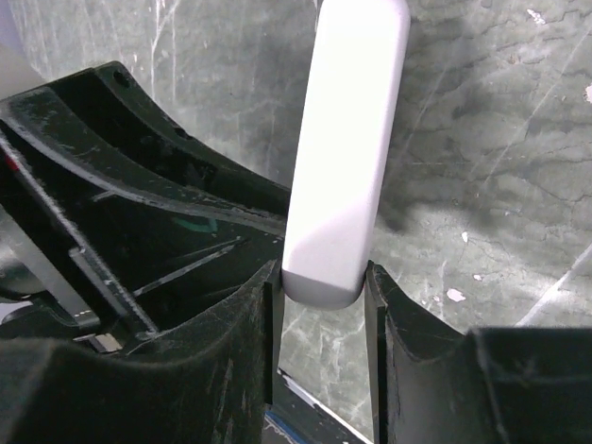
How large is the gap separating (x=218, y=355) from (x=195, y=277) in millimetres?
98

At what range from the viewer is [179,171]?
0.18 metres

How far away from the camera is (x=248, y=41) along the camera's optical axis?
8.59 inches

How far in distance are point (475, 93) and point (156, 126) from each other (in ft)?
0.42

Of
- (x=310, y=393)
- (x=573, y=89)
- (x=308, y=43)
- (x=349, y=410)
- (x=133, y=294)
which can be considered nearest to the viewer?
(x=573, y=89)

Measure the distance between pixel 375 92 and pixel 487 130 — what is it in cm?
4.7

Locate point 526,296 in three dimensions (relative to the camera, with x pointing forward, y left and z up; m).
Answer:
(0.147, -0.088, -0.028)

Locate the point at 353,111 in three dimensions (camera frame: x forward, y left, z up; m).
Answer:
(0.124, -0.018, 0.034)

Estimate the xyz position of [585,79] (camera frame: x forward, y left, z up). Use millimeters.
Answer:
(110, -85, 42)

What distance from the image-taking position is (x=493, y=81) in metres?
0.13

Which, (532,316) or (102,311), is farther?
(102,311)

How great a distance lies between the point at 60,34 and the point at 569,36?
45.6 cm

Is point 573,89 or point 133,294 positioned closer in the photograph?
point 573,89

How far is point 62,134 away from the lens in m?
0.14

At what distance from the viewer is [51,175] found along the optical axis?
145mm

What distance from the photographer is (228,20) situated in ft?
0.74

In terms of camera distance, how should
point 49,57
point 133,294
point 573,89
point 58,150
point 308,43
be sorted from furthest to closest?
1. point 49,57
2. point 308,43
3. point 133,294
4. point 58,150
5. point 573,89

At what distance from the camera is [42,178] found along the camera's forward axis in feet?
0.47

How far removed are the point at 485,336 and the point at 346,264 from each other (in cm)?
9.8

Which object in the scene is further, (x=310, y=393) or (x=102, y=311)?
(x=310, y=393)

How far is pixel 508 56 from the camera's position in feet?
0.41

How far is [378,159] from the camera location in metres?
0.12
